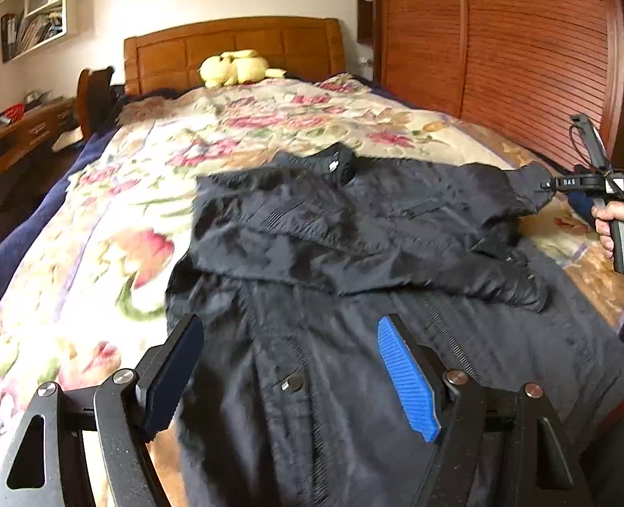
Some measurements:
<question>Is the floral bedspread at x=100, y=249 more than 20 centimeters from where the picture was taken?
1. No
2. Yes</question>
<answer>2</answer>
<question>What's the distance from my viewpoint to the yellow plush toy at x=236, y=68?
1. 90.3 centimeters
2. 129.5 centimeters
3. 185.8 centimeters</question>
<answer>2</answer>
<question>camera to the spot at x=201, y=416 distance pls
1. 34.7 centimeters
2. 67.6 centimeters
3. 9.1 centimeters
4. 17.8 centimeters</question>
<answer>4</answer>
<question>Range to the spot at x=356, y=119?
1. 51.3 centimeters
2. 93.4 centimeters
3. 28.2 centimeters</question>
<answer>2</answer>
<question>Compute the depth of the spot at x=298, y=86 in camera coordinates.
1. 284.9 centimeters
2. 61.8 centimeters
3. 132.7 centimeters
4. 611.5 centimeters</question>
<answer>3</answer>
